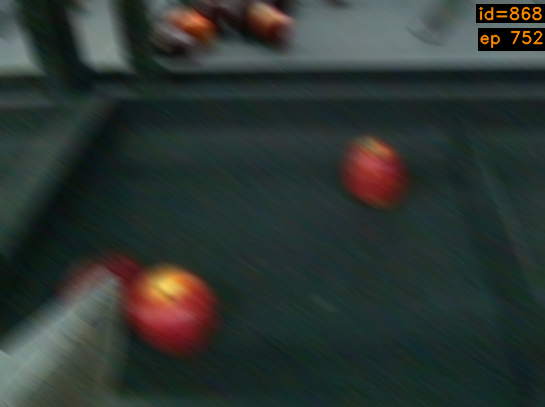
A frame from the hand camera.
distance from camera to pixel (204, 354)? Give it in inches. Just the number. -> 22.9
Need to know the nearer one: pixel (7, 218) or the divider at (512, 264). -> divider at (512, 264)
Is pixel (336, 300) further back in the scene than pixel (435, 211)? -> No
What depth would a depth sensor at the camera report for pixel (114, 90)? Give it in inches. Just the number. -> 36.7
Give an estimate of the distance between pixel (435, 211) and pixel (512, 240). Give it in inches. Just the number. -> 6.4
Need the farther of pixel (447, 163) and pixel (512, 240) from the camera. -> pixel (447, 163)
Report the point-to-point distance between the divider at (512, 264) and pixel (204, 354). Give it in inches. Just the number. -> 13.4
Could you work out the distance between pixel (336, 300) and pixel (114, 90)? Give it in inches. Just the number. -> 21.3
